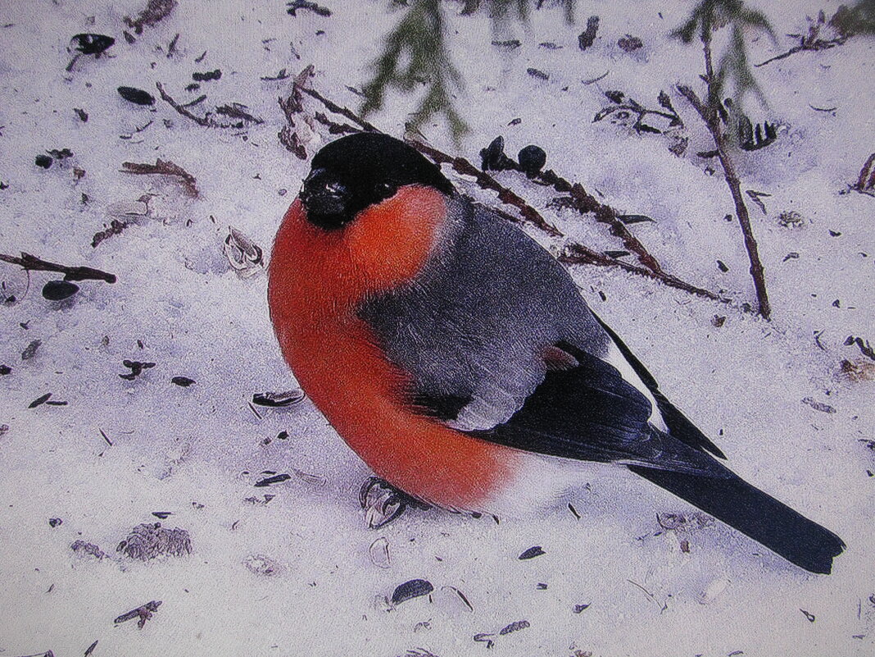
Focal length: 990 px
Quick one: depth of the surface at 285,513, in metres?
about 0.216 m
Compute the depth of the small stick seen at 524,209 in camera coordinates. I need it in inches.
about 10.2 in
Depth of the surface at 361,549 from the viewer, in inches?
about 8.5 in
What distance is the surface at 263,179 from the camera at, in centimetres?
about 26.7 cm
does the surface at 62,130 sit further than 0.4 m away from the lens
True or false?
false
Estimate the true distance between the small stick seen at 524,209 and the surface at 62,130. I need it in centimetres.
about 12.6 cm
